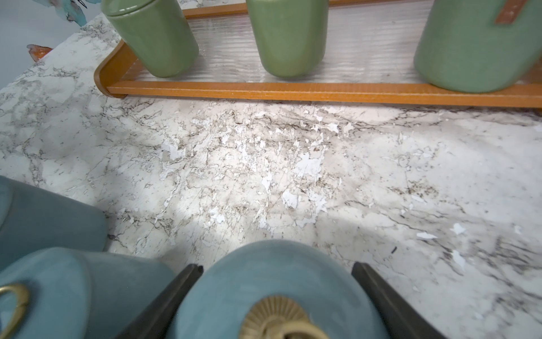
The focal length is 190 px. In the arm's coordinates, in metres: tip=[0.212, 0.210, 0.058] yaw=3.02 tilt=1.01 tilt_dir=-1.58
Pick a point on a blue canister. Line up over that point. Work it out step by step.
Blue canister: at (55, 228)
Spot straight below the gripper: (286, 280)
Gap right in the image ≈ -0.164 m
Gap up in the image ≈ 0.029 m
Image right, in the arm's axes = (cos(yaw), sin(yaw)) = (cos(3.02), sin(3.02)) = (-0.993, 0.121)
Image up, in the arm's axes = (-sin(yaw), cos(yaw)) = (-0.121, -0.993)
Move = gap right × image right + gap up × image up = -0.164 × (-0.993, 0.121) + 0.029 × (-0.121, -0.993) = (0.159, -0.049) m
New position = tip + move = (0.212, 0.210) + (0.159, -0.049) = (0.371, 0.161) m
Distance to move = √(0.159² + (-0.049)²) = 0.166 m
Lined up already (within 0.02 m)? 0.166 ≥ 0.02, so no
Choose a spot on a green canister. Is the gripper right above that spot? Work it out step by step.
Green canister: at (288, 23)
Spot straight below the gripper: (286, 280)
Gap right in the image ≈ 0.018 m
Gap up in the image ≈ 0.175 m
Image right, in the arm's axes = (cos(yaw), sin(yaw)) = (cos(3.02), sin(3.02)) = (-0.993, 0.121)
Image up, in the arm's axes = (-sin(yaw), cos(yaw)) = (-0.121, -0.993)
Move = gap right × image right + gap up × image up = 0.018 × (-0.993, 0.121) + 0.175 × (-0.121, -0.993) = (-0.039, -0.172) m
New position = tip + move = (0.212, 0.210) + (-0.039, -0.172) = (0.173, 0.038) m
Distance to move = √((-0.039)² + (-0.172)²) = 0.176 m
Lined up (within 0.02 m)? 0.176 ≥ 0.02, so no
